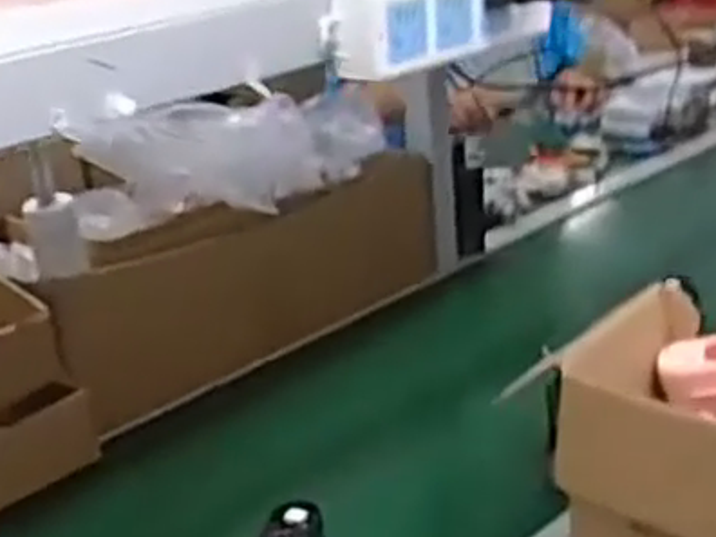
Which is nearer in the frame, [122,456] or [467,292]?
[122,456]

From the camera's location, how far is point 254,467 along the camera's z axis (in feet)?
3.746

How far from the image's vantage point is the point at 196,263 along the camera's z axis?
1.220 meters

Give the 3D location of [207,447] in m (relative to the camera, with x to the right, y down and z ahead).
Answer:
(-0.149, 0.175, 1.157)

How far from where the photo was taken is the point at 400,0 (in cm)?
65.1

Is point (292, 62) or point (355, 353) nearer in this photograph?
point (292, 62)

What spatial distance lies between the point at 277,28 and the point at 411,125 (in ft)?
2.475

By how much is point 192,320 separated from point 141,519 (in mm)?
248

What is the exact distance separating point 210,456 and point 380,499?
0.168 metres

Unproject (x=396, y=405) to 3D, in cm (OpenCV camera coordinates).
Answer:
(3.9, 14.4, 125.3)

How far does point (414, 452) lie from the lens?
46.87 inches

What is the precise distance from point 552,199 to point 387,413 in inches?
20.08

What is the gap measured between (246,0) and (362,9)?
0.076 meters

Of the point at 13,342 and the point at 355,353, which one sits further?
the point at 355,353

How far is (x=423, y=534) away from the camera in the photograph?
1.093 meters

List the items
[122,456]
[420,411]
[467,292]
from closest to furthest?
[122,456], [420,411], [467,292]

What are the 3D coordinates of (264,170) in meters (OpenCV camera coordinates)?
(-0.097, -0.101, 1.210)

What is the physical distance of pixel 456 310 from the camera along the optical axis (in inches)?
56.19

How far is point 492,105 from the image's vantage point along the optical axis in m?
1.770

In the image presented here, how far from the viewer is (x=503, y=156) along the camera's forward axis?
208.2 centimetres

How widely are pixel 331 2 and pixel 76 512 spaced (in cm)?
58.5

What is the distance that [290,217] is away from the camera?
4.171 ft

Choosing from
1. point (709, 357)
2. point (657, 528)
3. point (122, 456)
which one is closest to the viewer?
point (657, 528)
